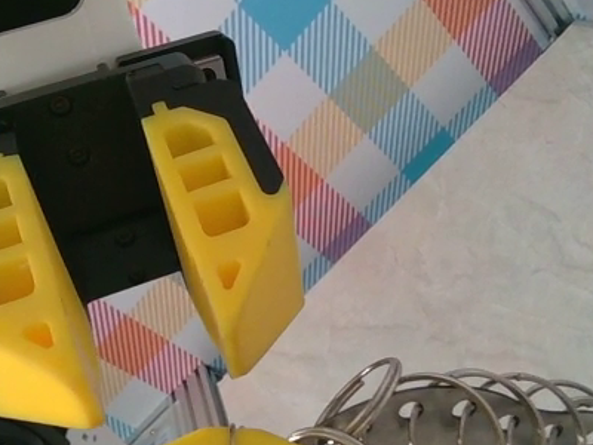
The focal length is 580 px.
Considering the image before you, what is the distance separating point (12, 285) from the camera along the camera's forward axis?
114 mm

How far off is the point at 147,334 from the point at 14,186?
2.619ft

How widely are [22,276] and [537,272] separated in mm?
595

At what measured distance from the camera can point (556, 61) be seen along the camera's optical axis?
0.799 metres

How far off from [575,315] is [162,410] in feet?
2.105

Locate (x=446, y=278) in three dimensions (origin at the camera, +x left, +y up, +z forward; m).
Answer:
(-0.173, -0.065, 0.703)

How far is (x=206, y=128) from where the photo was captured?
13.8 cm

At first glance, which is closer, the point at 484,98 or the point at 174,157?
the point at 174,157

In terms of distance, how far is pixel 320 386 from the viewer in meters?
0.734

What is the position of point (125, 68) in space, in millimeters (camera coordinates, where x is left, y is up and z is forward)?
(46, 41, 154)

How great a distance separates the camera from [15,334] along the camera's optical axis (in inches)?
4.04

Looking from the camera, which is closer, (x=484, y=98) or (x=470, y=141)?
(x=470, y=141)

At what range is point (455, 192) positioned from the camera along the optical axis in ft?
2.560

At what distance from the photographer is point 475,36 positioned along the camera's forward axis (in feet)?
2.810

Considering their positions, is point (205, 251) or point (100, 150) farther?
point (100, 150)

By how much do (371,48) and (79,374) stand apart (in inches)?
30.32

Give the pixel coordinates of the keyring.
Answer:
[512, 439]

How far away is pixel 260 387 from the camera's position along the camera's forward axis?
2.657ft
